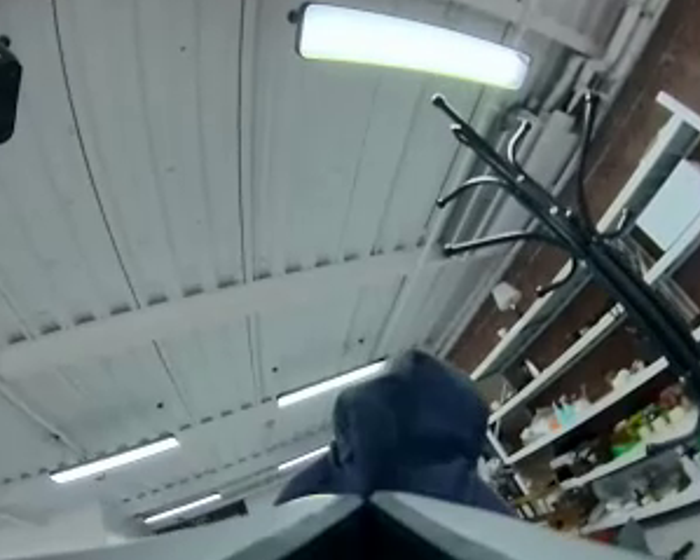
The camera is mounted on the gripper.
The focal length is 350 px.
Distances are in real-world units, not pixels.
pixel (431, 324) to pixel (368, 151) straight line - 292 centimetres
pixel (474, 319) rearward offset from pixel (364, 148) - 186 centimetres
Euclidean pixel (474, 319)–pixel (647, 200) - 238 centimetres
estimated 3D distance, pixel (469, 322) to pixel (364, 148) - 267 centimetres
